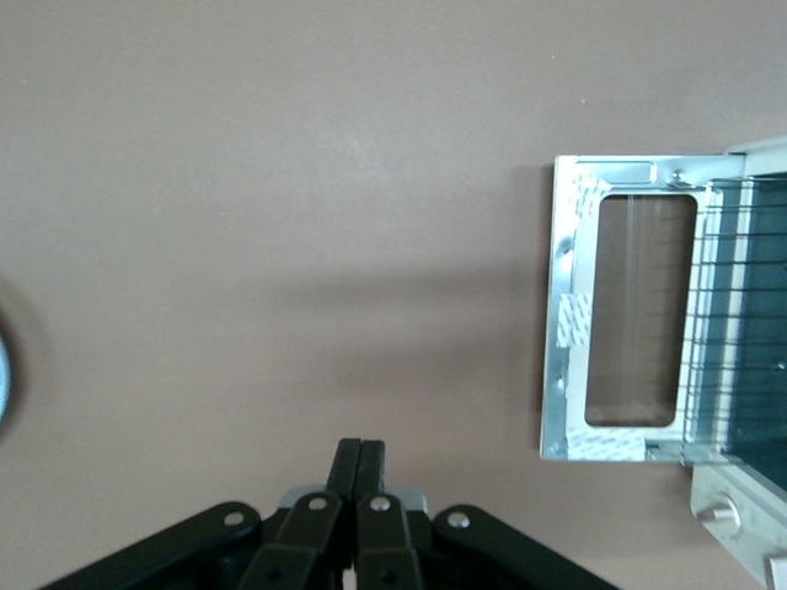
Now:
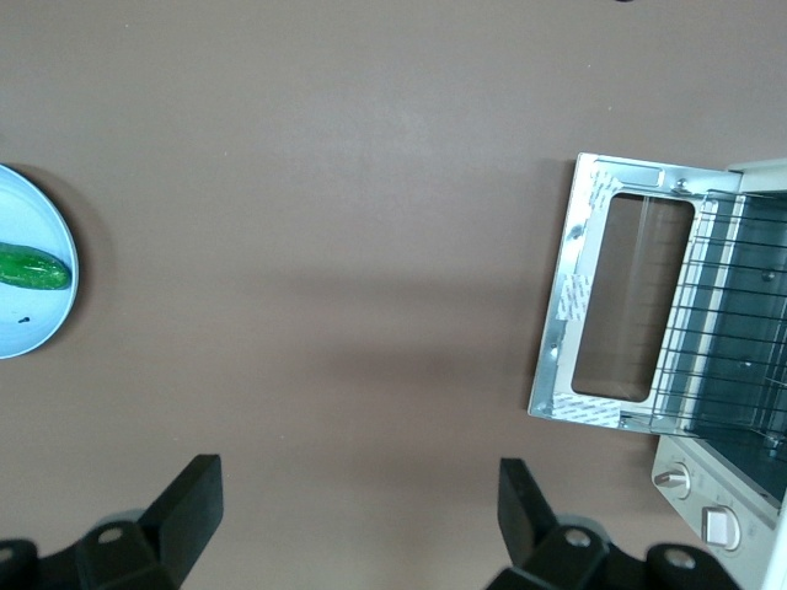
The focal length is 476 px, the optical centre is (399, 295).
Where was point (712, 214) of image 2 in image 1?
[718, 207]
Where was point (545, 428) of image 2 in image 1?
[562, 469]
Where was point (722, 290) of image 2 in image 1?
[741, 292]
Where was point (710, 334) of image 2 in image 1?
[734, 345]
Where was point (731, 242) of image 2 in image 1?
[743, 236]
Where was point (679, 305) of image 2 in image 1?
[695, 314]
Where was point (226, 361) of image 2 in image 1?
[192, 442]
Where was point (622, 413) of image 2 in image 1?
[648, 442]
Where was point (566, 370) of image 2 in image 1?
[576, 402]
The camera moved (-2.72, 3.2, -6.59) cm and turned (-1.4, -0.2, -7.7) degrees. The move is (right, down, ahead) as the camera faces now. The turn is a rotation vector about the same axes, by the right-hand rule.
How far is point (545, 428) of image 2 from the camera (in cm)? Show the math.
Match in image 1: (562, 469)
Lens distortion: small
Without the rotation = (562, 469) rotated by (1.4, 0.2, 7.7) degrees = (539, 476)
Disparity in y = 476 - 428 = 48 px
Pixels from centre = 476 - 295 = 181 px
Depth = (focal length * move down - pixels from centre * move ahead) / disparity = (476 * 3.2 - 181 * (-6.59)) / 48 = (1523.2 - (-1192.79)) / 48 = 2715.99 / 48 = 56.6 cm
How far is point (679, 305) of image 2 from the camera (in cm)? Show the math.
Match in image 1: (695, 314)
Lens distortion: small
Without the rotation = (695, 314) rotated by (1.4, 0.2, 7.7) degrees = (692, 342)
Disparity in y = 342 - 305 = 37 px
Pixels from centre = 342 - 295 = 47 px
Depth = (focal length * move down - pixels from centre * move ahead) / disparity = (476 * 3.2 - 47 * (-6.59)) / 37 = (1523.2 - (-309.73)) / 37 = 1832.93 / 37 = 49.5 cm
